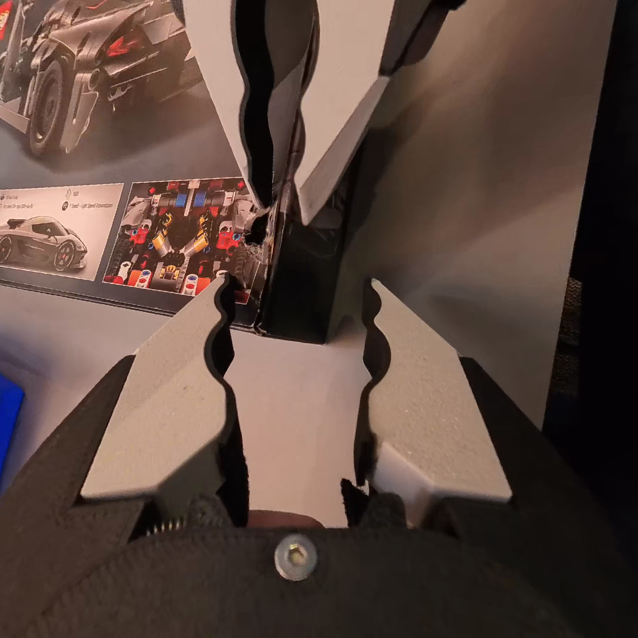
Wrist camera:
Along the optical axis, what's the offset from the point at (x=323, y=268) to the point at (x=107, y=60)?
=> About 0.037 meters
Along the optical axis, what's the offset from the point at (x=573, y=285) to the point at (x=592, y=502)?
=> About -0.693 meters
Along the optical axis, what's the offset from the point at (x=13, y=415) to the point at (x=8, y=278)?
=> About -0.084 meters
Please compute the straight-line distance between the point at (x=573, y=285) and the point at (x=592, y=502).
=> About 0.850 meters
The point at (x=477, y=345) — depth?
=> About 0.169 meters
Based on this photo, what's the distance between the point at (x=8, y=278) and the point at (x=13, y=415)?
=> About 0.163 meters
